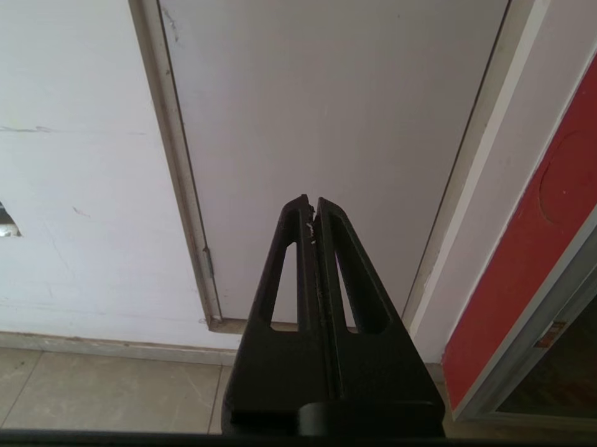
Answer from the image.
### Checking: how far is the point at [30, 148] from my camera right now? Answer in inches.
~29.4 in

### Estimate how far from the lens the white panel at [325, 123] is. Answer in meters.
~0.723 m

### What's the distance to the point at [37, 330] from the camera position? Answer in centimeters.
~119.7 cm

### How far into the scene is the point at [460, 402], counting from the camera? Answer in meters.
~0.972 m

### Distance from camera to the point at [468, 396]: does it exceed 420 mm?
yes

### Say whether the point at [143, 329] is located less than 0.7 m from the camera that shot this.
no

